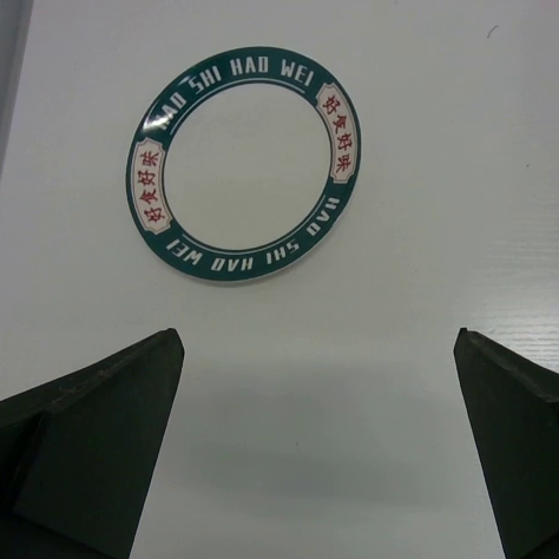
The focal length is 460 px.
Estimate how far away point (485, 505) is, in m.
0.273
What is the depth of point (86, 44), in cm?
40.6
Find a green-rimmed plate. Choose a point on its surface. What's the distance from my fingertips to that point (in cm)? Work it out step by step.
Where the fingertips would meet: at (316, 341), depth ≈ 14.9 cm
Green-rimmed plate: at (245, 165), depth ≈ 34.7 cm
Forward = object depth - fingertip depth = 34.7 - 14.9 = 19.8 cm
Right of the fingertips ≈ -6.2 cm
Down from the fingertips ≈ -10.7 cm
Distance = √(forward² + right² + down²) = √(19.8² + (-6.2)² + (-10.7)²) = 23.3 cm
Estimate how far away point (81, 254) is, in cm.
36.5
